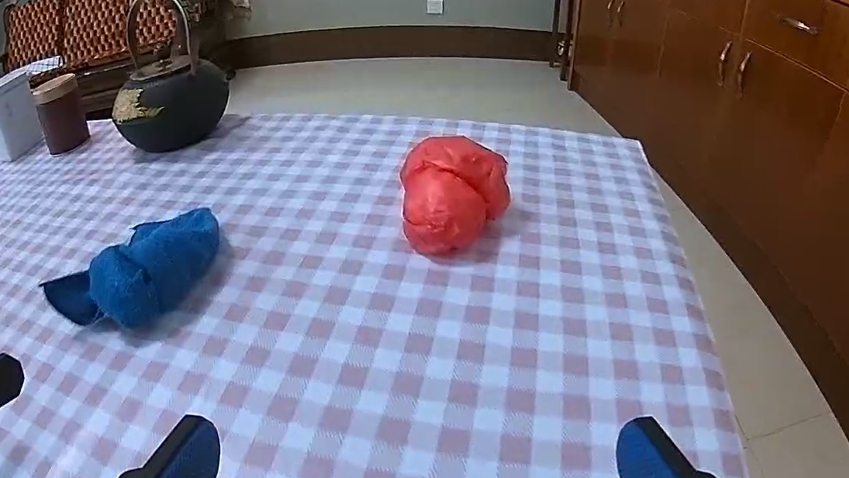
- Can you tell how far the red plastic bag located at (452,179) is from the camera? [mm] Format: JSON
- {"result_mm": 315}
- To pick up the red plastic bag located at (452,179), how wide is it across? [mm] Format: JSON
- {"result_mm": 75}
